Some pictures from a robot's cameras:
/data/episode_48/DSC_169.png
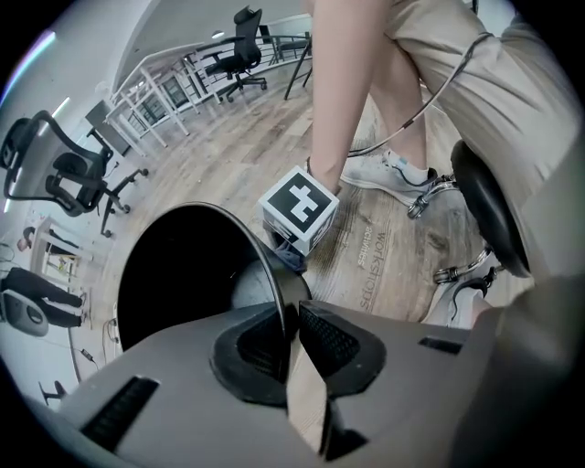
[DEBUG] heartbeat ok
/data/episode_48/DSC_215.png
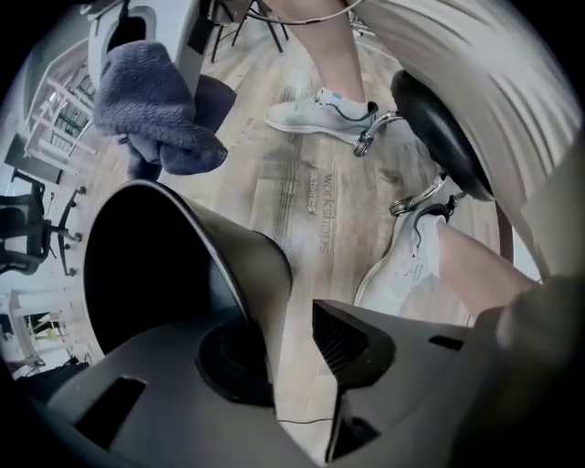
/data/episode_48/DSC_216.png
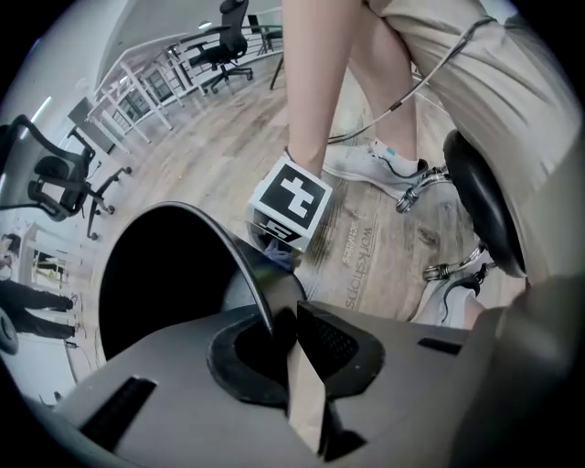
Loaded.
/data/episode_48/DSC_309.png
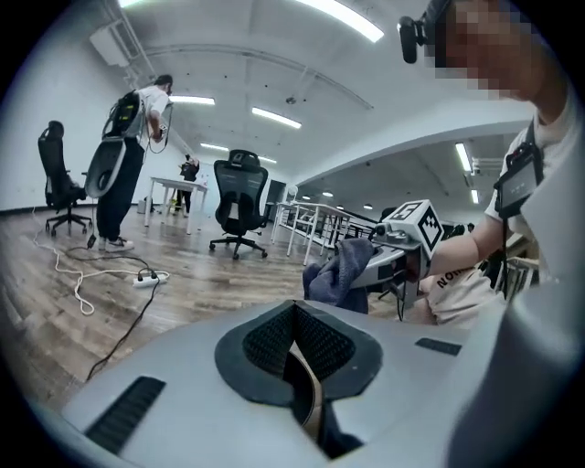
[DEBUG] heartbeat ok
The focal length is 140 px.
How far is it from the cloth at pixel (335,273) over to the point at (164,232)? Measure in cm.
About 234.4 cm
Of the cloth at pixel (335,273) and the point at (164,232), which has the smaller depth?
The cloth at pixel (335,273)
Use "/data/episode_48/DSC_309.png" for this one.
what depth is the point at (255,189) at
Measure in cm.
About 123.1 cm
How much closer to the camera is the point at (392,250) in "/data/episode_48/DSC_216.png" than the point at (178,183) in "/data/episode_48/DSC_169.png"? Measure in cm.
30.1 cm
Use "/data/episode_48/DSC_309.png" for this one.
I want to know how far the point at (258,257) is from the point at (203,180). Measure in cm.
About 163.2 cm
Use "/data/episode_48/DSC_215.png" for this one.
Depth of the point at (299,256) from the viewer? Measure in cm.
About 30.2 cm
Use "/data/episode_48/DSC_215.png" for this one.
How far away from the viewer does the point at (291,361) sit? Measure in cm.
About 26.7 cm
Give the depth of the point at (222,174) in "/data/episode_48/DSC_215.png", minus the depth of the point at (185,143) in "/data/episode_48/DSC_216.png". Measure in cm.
-27.0 cm
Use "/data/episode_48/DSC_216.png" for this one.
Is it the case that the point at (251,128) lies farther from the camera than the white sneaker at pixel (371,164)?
Yes
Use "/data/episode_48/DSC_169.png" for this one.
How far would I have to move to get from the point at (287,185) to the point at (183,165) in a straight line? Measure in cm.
About 92.1 cm
